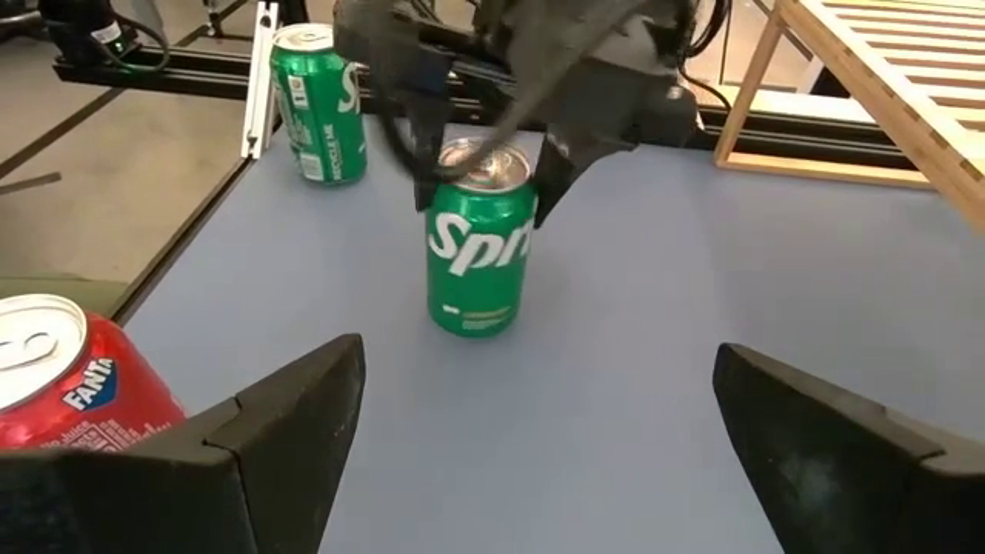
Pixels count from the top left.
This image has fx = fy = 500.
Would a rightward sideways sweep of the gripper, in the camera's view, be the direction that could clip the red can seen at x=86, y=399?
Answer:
no
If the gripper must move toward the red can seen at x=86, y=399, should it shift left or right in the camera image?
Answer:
left
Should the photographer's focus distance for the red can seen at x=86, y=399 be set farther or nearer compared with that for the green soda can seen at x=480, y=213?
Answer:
nearer
